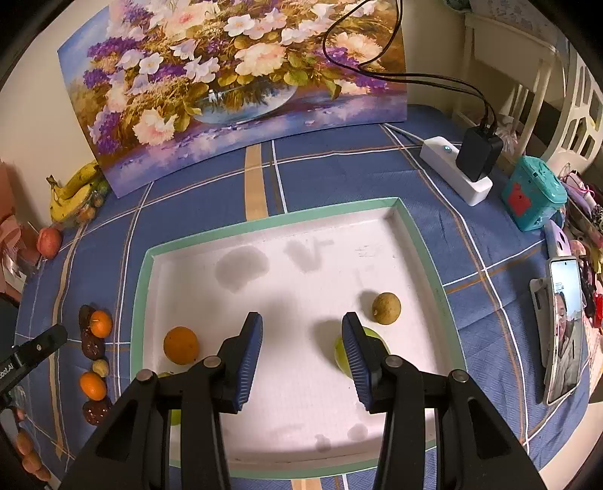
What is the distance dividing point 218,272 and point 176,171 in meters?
0.25

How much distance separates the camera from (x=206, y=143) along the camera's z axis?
0.33 meters

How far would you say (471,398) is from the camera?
4.9 centimetres

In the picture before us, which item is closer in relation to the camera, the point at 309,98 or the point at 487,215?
the point at 487,215

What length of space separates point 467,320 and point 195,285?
281mm

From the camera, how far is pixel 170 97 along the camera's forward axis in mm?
254

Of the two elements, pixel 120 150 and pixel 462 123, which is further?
pixel 462 123

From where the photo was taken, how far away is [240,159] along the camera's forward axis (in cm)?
33.0

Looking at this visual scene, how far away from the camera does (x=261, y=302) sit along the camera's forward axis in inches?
8.40

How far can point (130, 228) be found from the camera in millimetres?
295

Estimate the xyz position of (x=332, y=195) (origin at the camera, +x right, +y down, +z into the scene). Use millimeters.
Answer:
(38, -75, 263)

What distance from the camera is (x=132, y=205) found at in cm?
32.7

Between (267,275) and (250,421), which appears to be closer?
(250,421)

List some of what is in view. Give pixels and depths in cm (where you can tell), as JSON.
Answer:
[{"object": "small brown fruit", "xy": [386, 308], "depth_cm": 17.2}, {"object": "green fruit", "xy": [341, 356]}, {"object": "small pale fruit", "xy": [101, 368]}, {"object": "phone", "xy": [563, 328]}, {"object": "teal box", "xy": [533, 192]}]

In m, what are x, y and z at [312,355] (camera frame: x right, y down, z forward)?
(0.010, 0.081, 0.183)

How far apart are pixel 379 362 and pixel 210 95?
15.27 inches

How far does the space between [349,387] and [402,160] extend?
29.7 cm

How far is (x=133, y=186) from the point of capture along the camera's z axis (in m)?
0.35
